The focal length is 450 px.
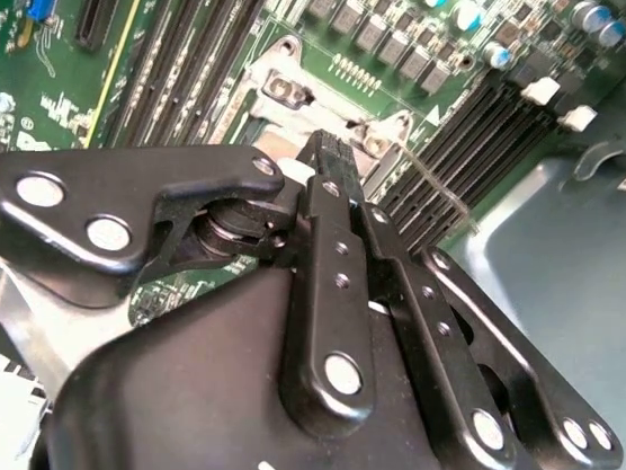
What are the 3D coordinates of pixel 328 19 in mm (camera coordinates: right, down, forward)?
(6, -81, 168)

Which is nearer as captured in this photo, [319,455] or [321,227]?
[319,455]

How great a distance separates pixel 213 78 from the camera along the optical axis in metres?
0.18

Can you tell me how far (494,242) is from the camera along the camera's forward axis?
215mm

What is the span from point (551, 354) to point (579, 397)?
0.07m

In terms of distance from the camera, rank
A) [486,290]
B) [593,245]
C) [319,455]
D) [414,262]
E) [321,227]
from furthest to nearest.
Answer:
[486,290], [593,245], [414,262], [321,227], [319,455]

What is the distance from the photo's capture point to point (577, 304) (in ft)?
0.54

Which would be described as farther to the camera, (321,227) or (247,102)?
(247,102)

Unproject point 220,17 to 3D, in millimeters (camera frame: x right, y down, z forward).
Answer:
(-35, -82, 166)

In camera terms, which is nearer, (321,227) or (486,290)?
(321,227)

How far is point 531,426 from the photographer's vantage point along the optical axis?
0.309ft

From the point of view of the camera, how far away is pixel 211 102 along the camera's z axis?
0.19m

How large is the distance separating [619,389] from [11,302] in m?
0.16

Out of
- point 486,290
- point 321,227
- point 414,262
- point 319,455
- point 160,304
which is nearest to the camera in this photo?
point 319,455

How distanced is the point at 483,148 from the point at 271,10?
0.348 ft

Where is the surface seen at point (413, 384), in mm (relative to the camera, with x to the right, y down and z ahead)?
(19, 28, 84)

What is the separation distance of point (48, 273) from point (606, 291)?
0.17 m

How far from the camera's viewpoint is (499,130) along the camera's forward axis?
0.632 ft

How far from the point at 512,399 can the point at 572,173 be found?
0.13 meters

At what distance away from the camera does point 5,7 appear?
0.14 metres

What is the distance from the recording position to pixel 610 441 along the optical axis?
0.10m

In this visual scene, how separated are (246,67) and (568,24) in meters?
0.12

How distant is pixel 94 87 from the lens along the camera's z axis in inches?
7.22
